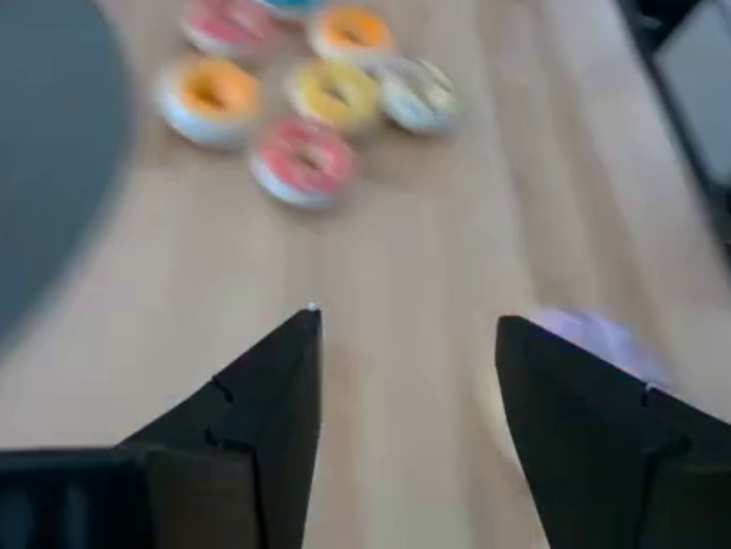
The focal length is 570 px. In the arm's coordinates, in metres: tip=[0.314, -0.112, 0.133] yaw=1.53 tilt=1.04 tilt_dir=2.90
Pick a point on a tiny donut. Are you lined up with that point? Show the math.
Tiny donut: pixel (207, 92)
Going straight down, the gripper lands at: (285, 494)
Gap right in the image ≈ -0.059 m
Gap up in the image ≈ 0.176 m
Image right, in the arm's axes = (cos(yaw), sin(yaw)) = (cos(1.53), sin(1.53)) = (0.041, 0.999)
Image up, in the arm's axes = (-sin(yaw), cos(yaw)) = (-0.999, 0.041)
Move = gap right · image right + gap up · image up = -0.059 · (0.041, 0.999) + 0.176 · (-0.999, 0.041) = (-0.178, -0.052) m
New position = tip + move = (0.314, -0.112) + (-0.178, -0.052) = (0.136, -0.164) m
Distance to move = √((-0.178)² + (-0.052)²) = 0.185 m
Lined up (within 0.02 m)? 0.185 ≥ 0.02, so no
